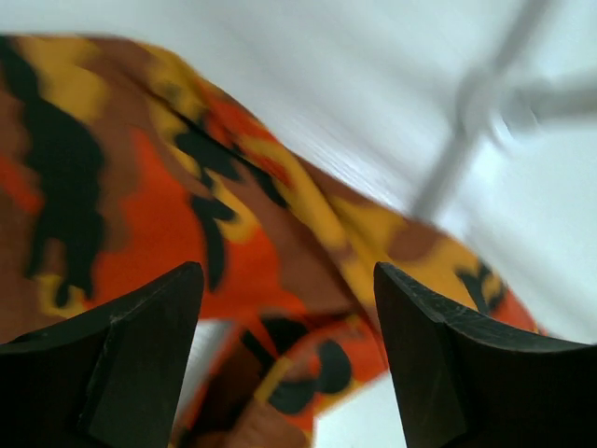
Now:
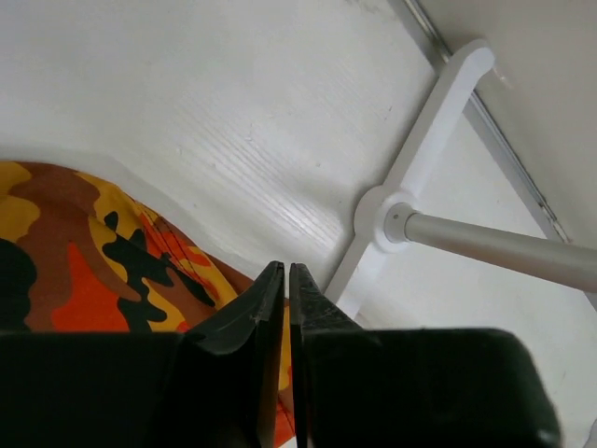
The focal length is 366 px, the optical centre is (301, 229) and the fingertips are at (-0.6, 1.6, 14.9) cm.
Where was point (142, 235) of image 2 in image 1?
[208, 117]
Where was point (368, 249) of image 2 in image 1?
[485, 151]
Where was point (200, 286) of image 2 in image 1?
[271, 180]
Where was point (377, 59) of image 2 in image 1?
out of view
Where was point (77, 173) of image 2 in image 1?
[142, 45]
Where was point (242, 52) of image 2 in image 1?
out of view
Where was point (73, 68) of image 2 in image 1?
out of view
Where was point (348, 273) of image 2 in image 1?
[457, 180]
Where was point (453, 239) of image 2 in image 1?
out of view
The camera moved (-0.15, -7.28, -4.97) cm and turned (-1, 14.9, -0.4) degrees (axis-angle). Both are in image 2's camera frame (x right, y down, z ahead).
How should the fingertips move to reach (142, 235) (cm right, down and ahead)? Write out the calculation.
Match in image 1: (208, 117)
Lens distortion: small
Without the rotation = (208, 117) rotated by (1, -14.9, 0.4) degrees = (97, 96)
Shift in y = 96 − 235 = -139 px
Pixels from centre = 96 − 229 = -133 px
Depth = (focal length × move down − pixels from centre × move ahead) / shift = (366 × (-7.28) − (-133) × (-4.97)) / (-139) = (-2664.48 − 661.01) / (-139) = -3325.49 / (-139) = 23.9 cm
Right of the camera = (x − centre x) × depth / focal length = (142 − 301) × 23.9 / 366 = -10.4 cm
Down from the camera = (y − centre y) × depth / focal length = (235 − 229) × 23.9 / 366 = 0.4 cm
Offset = (right, down, depth) − fingertips = (-10.4, 0.4, 23.9) − (-0.6, 1.6, 14.9) = (-9.8, -1.2, 9.0) cm
Between the fingers? no
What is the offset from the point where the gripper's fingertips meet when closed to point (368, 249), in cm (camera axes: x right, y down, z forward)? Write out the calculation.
Match in image 1: (485, 151)
Lens distortion: small
Without the rotation = (485, 151) rotated by (1, -14.9, 0.4) degrees = (378, 152)
Shift in y = 152 − 249 = -97 px
Pixels from centre = 152 − 229 = -77 px
Depth = (focal length × move down − pixels from centre × move ahead) / shift = (366 × (-7.28) − (-77) × (-4.97)) / (-97) = (-2664.48 − 382.69) / (-97) = -3047.17 / (-97) = 31.4 cm
Right of the camera = (x − centre x) × depth / focal length = (368 − 301) × 31.4 / 366 = 5.7 cm
Down from the camera = (y − centre y) × depth / focal length = (249 − 229) × 31.4 / 366 = 1.7 cm
Offset = (right, down, depth) − fingertips = (5.7, 1.7, 31.4) − (-0.6, 1.6, 14.9) = (6.3, 0.1, 16.5) cm
Between the fingers? no
